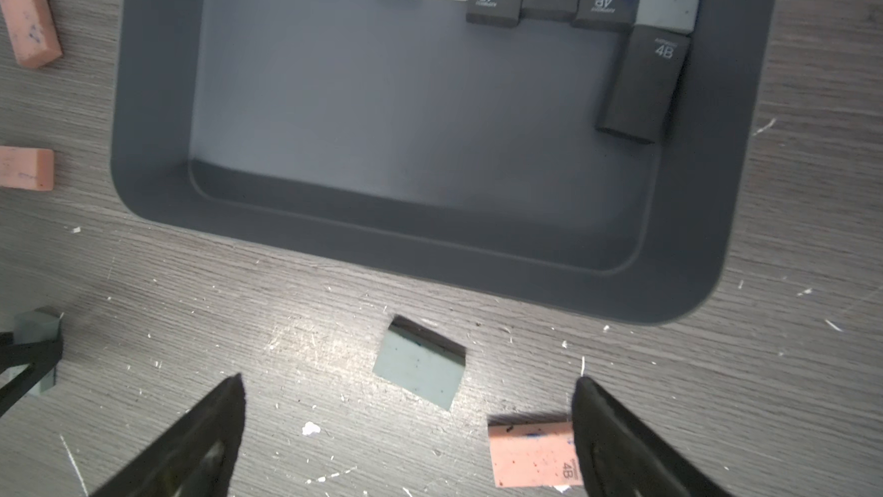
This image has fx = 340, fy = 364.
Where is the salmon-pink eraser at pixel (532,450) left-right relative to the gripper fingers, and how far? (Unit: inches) right: 2.3
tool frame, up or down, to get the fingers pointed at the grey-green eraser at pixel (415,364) down
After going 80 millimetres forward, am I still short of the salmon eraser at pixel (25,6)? yes
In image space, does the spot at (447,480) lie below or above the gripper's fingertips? below
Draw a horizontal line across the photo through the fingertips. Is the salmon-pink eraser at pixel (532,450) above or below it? below
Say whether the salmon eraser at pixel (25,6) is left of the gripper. yes
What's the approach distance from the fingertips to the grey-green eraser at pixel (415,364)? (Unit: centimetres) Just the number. 6.0
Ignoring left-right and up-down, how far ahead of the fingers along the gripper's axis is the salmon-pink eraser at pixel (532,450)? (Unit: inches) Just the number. 1.4
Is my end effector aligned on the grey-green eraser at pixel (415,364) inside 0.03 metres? no
